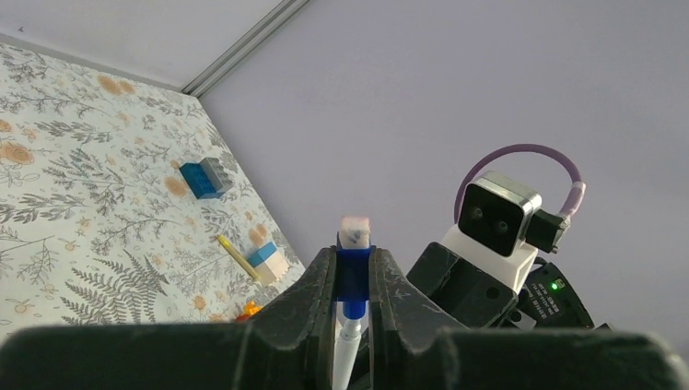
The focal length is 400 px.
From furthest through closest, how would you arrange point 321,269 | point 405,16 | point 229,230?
point 405,16
point 229,230
point 321,269

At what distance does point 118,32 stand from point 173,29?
0.098 meters

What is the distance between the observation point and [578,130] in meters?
0.728

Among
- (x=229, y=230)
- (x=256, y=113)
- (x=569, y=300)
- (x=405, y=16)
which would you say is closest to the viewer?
(x=569, y=300)

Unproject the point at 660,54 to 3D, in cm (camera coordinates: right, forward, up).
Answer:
(56.5, 68.2, 25.0)

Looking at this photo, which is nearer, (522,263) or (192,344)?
(192,344)

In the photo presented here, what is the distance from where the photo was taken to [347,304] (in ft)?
0.460

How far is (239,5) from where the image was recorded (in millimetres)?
790

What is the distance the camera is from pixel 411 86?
2.661 feet

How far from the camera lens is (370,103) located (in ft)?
2.745

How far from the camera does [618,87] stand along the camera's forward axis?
0.704 meters

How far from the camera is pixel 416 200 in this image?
0.822m

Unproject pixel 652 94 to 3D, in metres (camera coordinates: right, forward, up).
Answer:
(0.557, 0.689, 0.182)

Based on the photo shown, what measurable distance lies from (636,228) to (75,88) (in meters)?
0.974

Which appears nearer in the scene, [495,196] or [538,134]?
[495,196]

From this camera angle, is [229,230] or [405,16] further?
[405,16]

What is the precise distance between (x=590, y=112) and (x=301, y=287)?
80.0 cm

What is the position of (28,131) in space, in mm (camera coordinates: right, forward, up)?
(-376, 488, 75)

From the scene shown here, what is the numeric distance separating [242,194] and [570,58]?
692mm

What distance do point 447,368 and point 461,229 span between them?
9.43 inches

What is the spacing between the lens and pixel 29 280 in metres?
0.385

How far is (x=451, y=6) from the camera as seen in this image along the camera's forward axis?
0.781 meters

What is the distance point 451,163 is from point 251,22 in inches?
20.36
